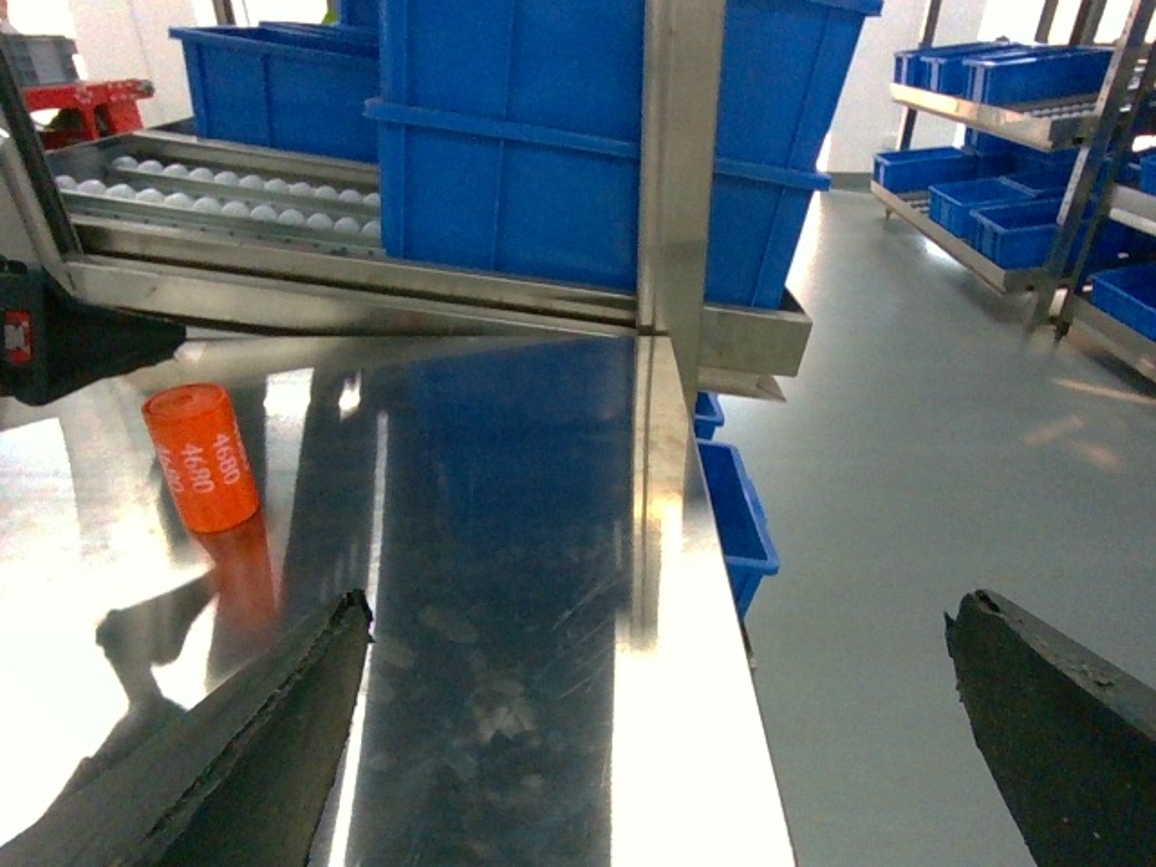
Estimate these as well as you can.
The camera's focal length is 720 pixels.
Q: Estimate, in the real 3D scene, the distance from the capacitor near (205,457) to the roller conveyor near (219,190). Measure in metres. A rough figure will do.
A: My estimate is 0.77 metres.
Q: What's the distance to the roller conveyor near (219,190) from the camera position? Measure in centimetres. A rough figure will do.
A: Maybe 103 centimetres.
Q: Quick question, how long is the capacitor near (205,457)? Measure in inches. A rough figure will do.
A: around 4 inches
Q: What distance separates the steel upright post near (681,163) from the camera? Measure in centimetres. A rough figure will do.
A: Somewhere near 66 centimetres.
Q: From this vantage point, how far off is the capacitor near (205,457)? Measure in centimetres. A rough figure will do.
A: Depth: 43 centimetres.
